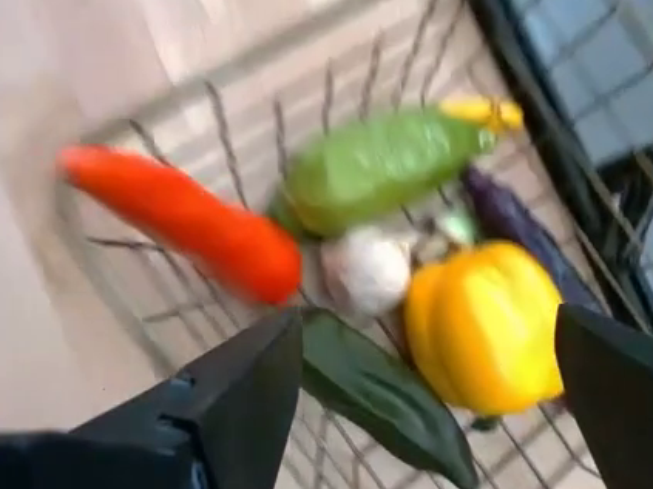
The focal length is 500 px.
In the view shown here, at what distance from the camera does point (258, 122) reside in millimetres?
288

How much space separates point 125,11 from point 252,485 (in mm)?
282

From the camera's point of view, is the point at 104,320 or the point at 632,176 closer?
the point at 104,320

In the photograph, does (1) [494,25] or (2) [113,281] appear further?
(1) [494,25]

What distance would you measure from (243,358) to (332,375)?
17.2 cm

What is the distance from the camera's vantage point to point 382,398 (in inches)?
9.67

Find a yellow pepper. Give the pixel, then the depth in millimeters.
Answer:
(482, 326), 217 millimeters

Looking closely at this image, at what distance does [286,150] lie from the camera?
0.946 ft

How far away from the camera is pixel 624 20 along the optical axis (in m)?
0.336

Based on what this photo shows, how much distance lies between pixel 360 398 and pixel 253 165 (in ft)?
0.453

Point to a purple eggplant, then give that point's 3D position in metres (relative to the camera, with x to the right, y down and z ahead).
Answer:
(516, 224), at (0.105, -0.011, 0.269)

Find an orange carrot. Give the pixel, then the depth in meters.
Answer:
(184,222), 0.181 meters

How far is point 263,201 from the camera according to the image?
282mm

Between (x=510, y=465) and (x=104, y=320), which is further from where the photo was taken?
(x=510, y=465)

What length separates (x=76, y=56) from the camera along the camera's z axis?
10.95 inches

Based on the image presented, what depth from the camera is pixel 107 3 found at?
0.935 ft

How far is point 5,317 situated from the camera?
25.4cm

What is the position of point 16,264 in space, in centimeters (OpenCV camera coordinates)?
(-15.0, 1.0, 25.8)

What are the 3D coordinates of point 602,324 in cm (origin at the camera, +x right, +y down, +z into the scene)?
(5.1, 1.5, 8.8)
